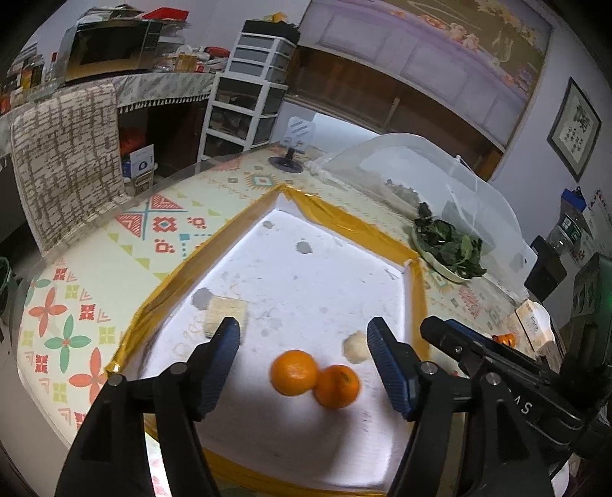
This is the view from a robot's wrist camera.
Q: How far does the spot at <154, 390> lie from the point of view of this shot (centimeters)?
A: Maybe 6.0 centimeters.
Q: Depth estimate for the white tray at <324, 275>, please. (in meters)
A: 0.277 meters.
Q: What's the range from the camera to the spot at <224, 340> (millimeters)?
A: About 98 millimeters.
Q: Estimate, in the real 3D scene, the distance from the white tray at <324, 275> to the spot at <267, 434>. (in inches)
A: It comes to 7.3 inches.
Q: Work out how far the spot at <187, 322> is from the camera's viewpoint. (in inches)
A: About 6.9 inches.
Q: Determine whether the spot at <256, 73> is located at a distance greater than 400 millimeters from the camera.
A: yes
